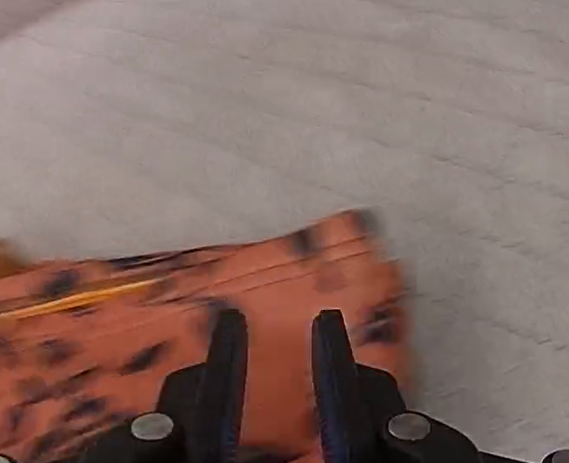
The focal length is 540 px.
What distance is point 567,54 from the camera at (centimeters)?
26.8

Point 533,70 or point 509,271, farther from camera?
point 533,70

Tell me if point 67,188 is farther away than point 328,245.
yes

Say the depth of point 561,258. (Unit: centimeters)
21.0

